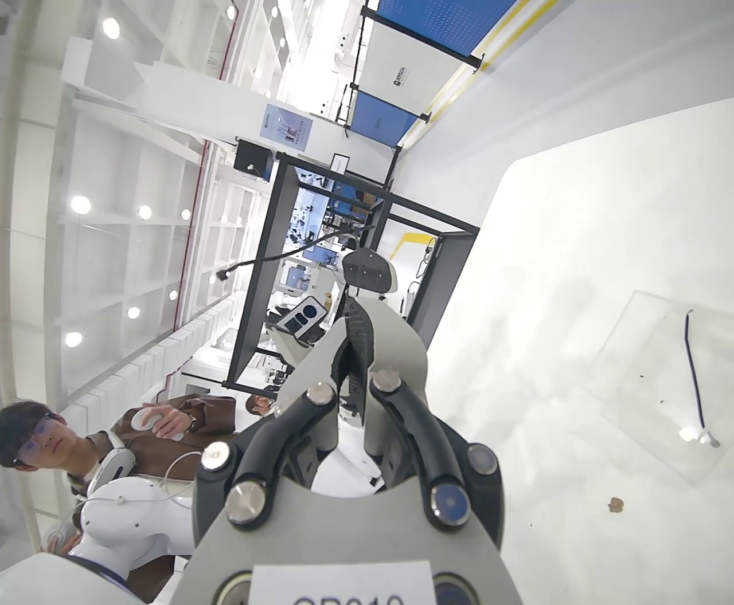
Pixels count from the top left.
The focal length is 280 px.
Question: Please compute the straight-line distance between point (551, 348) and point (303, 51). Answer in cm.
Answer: 594.3 cm

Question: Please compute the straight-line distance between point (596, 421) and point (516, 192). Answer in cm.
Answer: 35.8 cm

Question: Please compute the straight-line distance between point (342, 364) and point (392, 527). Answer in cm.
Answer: 5.6 cm

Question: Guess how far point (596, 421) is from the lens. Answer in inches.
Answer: 9.6 in

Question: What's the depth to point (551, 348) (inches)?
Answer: 12.4 in

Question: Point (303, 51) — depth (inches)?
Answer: 172.2 in

